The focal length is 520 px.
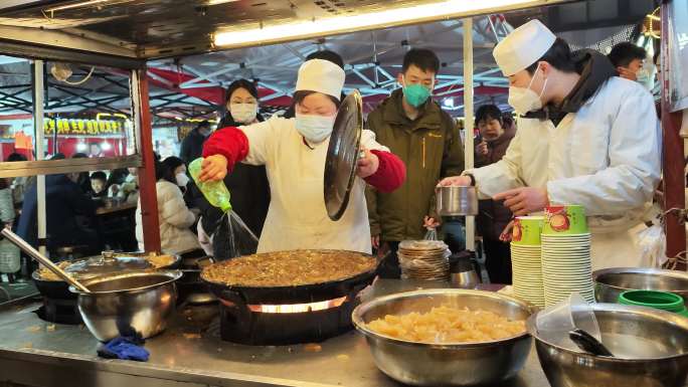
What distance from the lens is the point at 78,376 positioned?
1.56 meters

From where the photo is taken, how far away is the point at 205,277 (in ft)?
5.40

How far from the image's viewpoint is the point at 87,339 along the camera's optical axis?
177 cm

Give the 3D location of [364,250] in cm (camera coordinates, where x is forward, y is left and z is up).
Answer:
(238, -9, -26)

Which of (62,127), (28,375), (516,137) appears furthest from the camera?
(62,127)

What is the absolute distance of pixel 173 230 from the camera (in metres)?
4.81

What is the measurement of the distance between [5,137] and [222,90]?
3100mm

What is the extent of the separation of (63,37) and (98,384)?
1562 mm

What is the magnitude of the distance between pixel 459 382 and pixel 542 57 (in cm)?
152

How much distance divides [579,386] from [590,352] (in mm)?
77

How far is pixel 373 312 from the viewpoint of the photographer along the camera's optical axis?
150 centimetres

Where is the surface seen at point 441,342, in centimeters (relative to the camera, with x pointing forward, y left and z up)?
(120, -23, -35)

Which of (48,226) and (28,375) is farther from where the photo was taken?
(48,226)

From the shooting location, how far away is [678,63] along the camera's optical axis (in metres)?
2.03

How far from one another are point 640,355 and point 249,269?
1164mm

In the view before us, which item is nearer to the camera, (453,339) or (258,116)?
(453,339)

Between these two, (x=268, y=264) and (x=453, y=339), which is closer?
(x=453, y=339)

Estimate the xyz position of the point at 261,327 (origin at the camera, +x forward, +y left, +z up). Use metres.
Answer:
(1.59, 0.26, -0.41)

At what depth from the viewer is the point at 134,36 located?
245 cm

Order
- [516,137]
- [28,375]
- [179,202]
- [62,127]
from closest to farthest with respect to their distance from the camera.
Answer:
[28,375]
[516,137]
[179,202]
[62,127]

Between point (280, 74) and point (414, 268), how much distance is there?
554 cm

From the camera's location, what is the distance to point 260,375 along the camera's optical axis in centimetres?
139

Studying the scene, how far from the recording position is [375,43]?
5738mm
